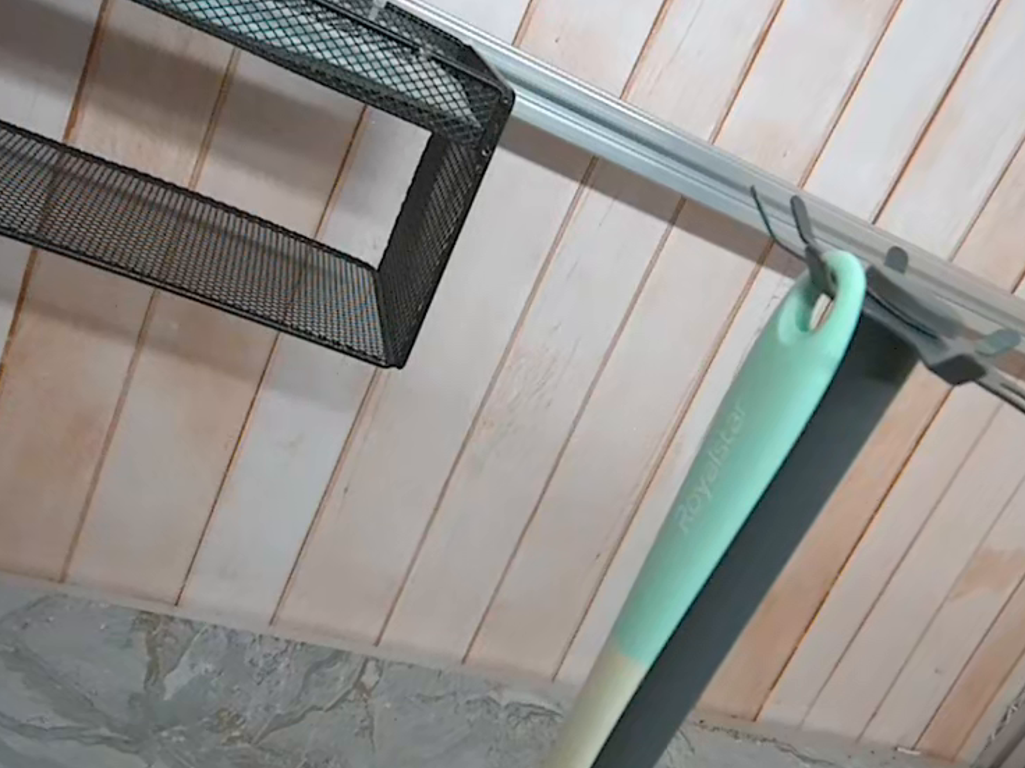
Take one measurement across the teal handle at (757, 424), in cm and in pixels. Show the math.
Real span ≈ 10.8 cm
Opposite edges: (627, 656), (851, 258)
Apparent span = √((851 - 627)² + (656 - 258)²) = 457 px
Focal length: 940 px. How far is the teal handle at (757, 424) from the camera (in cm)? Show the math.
Depth = focal length × real span / apparent span = 940 × 10.8 / 457 = 22.2 cm
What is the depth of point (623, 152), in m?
0.53
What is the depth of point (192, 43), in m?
0.49
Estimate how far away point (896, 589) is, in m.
0.78
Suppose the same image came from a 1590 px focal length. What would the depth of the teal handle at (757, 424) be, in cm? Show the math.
Depth = focal length × real span / apparent span = 1590 × 10.8 / 457 = 37.6 cm
